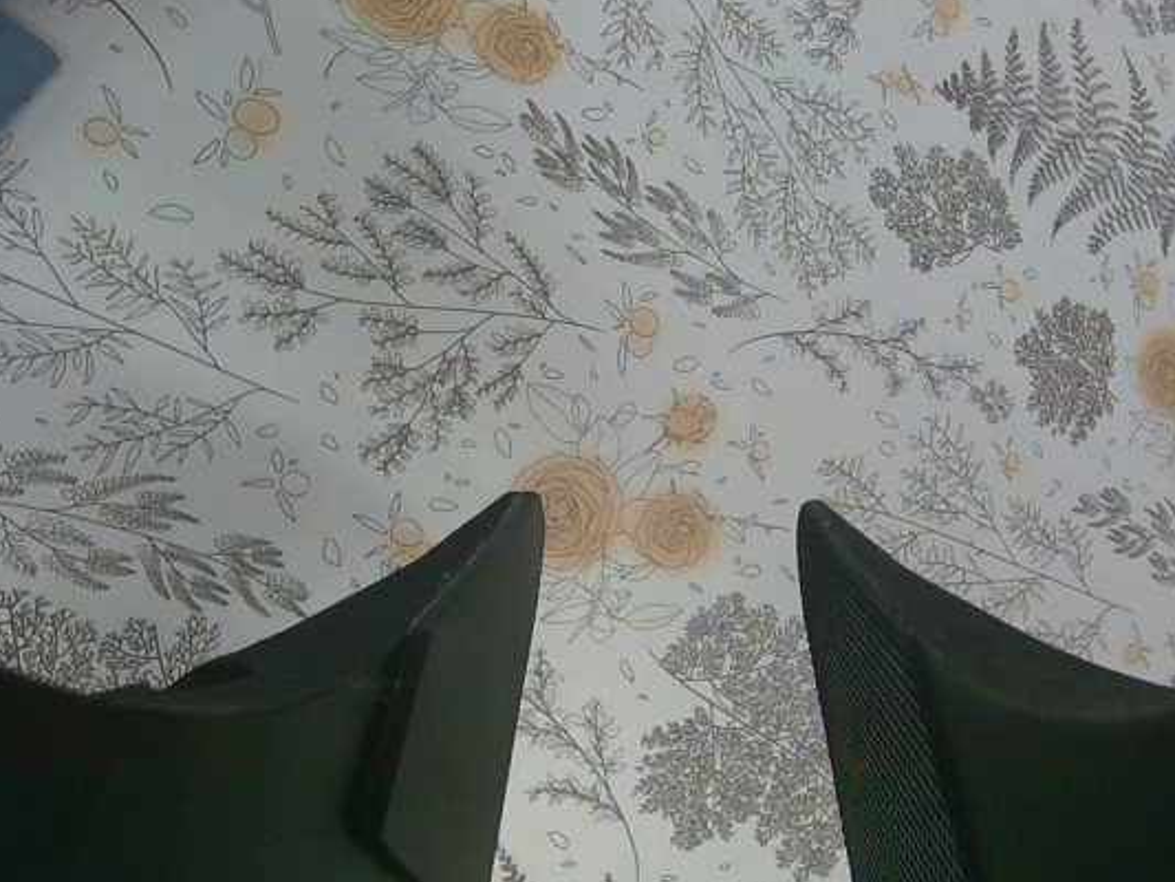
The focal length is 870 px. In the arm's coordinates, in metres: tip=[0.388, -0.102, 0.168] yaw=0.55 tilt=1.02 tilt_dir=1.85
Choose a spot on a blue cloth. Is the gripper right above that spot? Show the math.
Blue cloth: at (18, 62)
Going straight down, the gripper lands at: (491, 505)
Gap right in the image ~ -0.134 m
Gap up in the image ~ 0.121 m
Image right, in the arm's axes = (cos(yaw), sin(yaw)) = (cos(0.55), sin(0.55)) = (0.853, 0.523)
Image up, in the arm's axes = (-sin(yaw), cos(yaw)) = (-0.523, 0.853)
Move = gap right * image right + gap up * image up = -0.134 * (0.853, 0.523) + 0.121 * (-0.523, 0.853) = (-0.178, 0.033) m
Goal = tip + move = (0.388, -0.102) + (-0.178, 0.033) = (0.210, -0.069) m
Distance to move = sqrt((-0.178)**2 + 0.033**2) = 0.181 m
Lined up (within 0.02 m)? 0.181 >= 0.02, so no
